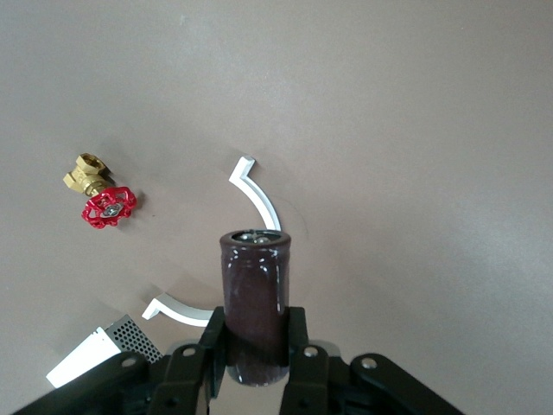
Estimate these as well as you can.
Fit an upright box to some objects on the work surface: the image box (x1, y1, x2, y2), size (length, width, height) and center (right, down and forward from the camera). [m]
brass valve red handle: [82, 187, 137, 229]; [0.046, 0.025, 0.048]; [-0.160, -0.001, 0.332] m

